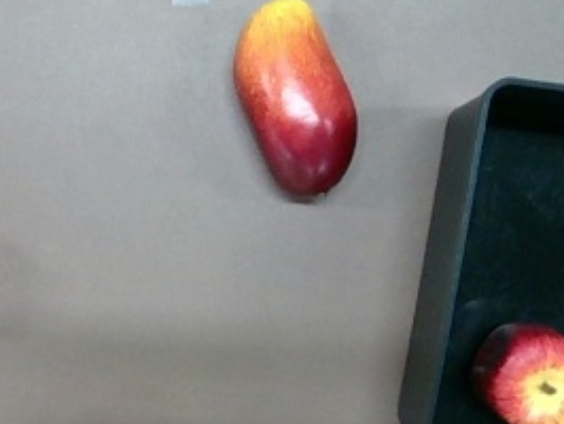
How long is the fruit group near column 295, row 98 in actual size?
~0.115 metres.
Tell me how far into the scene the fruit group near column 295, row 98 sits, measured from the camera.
~0.484 metres.
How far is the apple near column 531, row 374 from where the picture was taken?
~0.498 metres.
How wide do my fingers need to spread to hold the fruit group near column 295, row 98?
~0.062 metres.
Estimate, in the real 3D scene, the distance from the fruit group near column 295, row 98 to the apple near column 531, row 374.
~0.220 metres.
